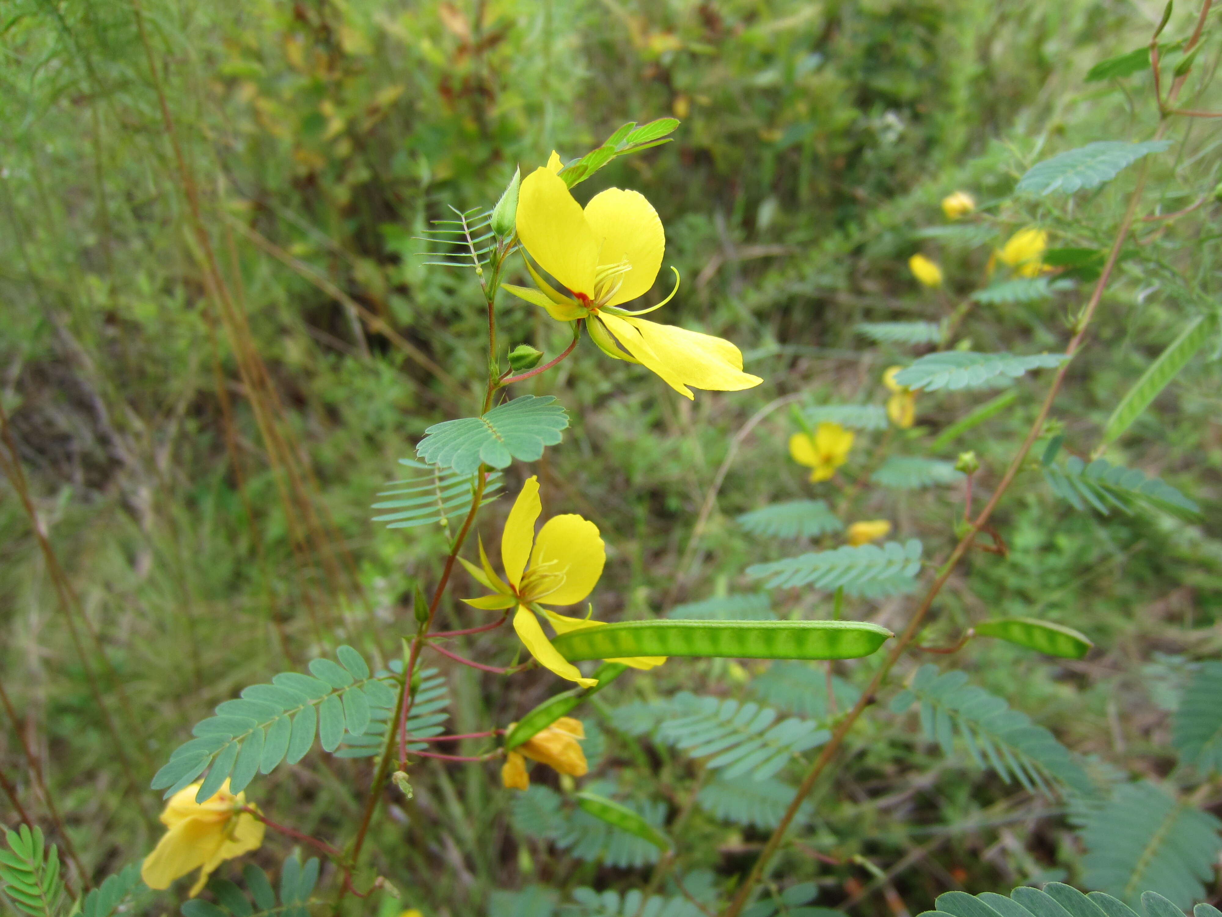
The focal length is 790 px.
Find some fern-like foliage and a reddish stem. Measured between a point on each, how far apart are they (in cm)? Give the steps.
Fern-like foliage: at (279, 725), depth ≈ 11.9 cm
Reddish stem: at (544, 366), depth ≈ 10.1 cm
Offset across the image ≈ 6.6 cm
Depth offset = 11.9 - 10.1 = 1.8 cm
Distance = sqrt(offset across the image^2 + depth offset^2) = sqrt(6.6^2 + 1.8^2) = 6.8 cm
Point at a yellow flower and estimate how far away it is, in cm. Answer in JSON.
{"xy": [612, 280], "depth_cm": 12.5}
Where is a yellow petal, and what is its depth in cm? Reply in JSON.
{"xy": [682, 355], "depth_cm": 12.0}
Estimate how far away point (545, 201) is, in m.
0.11
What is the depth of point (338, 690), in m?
0.12
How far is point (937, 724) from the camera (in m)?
0.17
